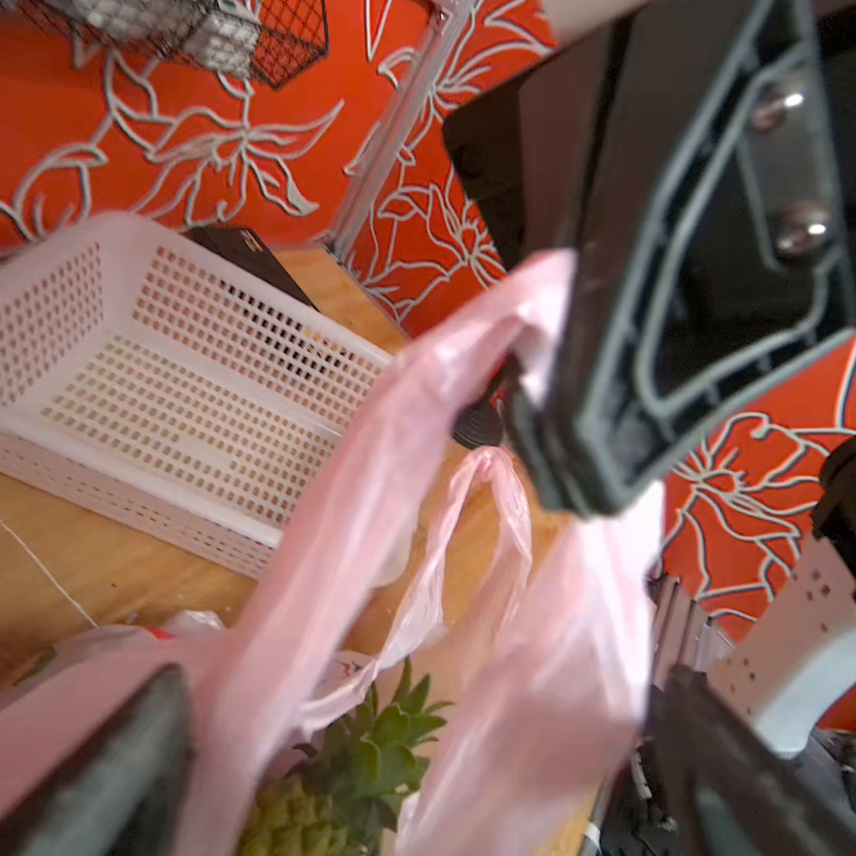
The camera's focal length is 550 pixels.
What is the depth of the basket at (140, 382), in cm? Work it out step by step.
Physical size ≈ 24.7 cm
Edges: (66, 499), (204, 249)
Size in the image = sqrt((204 - 66)^2 + (499 - 249)^2) = 286 px
Distance from the camera = focal length * physical size / size in the image = 550 * 24.7 / 286 = 47.5 cm
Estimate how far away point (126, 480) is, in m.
0.339
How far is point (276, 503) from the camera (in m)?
0.514
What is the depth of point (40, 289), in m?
0.425
